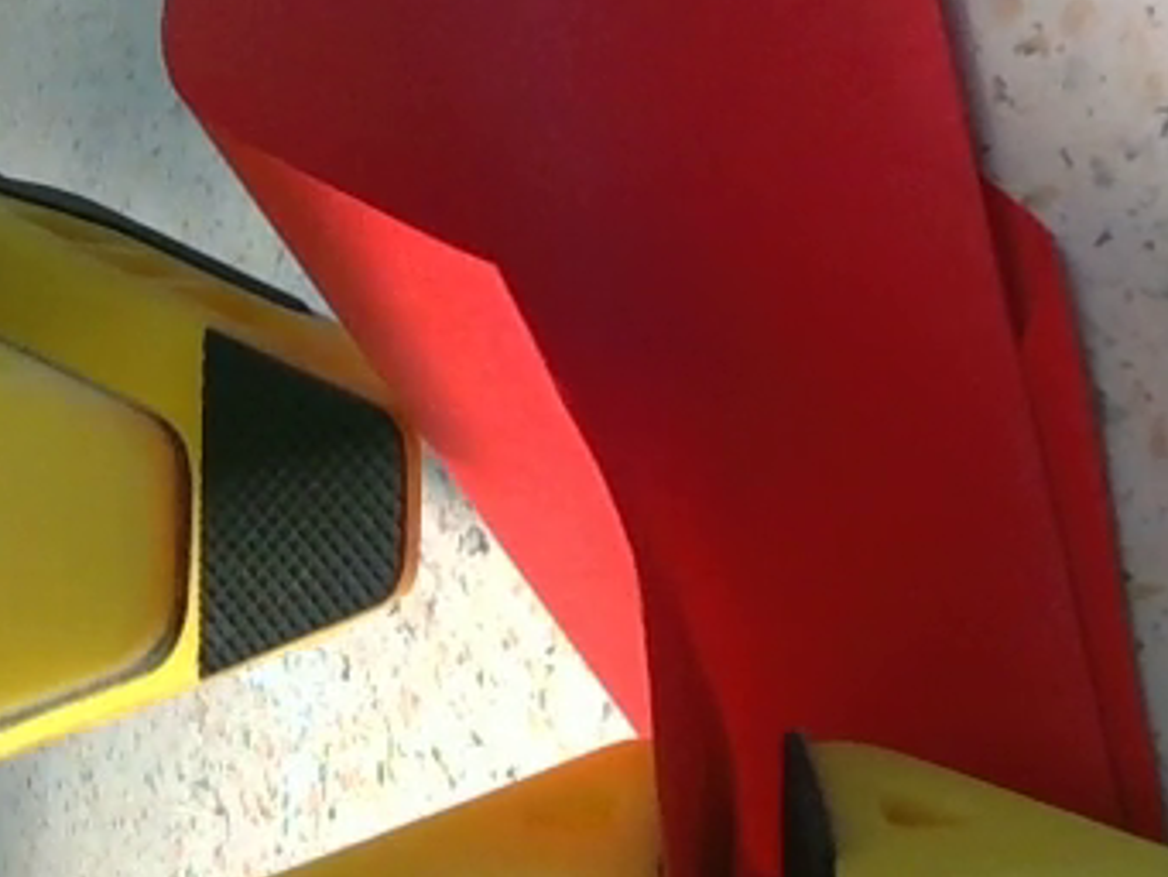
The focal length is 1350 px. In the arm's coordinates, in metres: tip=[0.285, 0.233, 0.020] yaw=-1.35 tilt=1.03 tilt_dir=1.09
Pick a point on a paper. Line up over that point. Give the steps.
Paper: at (724, 227)
Spot straight below the gripper: (903, 775)
Offset right in the picture: about -0.015 m
Offset up in the picture: about 0.044 m
Picture right, in the arm's axes = (cos(yaw), sin(yaw)) = (cos(-1.35), sin(-1.35)) = (0.219, -0.976)
Picture up, in the arm's axes = (-sin(yaw), cos(yaw)) = (0.976, 0.219)
Move = offset right * picture right + offset up * picture up = -0.015 * (0.219, -0.976) + 0.044 * (0.976, 0.219) = (0.040, 0.024) m
Goal = tip + move = (0.285, 0.233) + (0.040, 0.024) = (0.325, 0.257) m
Length of the move = sqrt(0.040^2 + 0.024^2) = 0.047 m
Lined up already (within 0.02 m)? 0.047 >= 0.02, so no
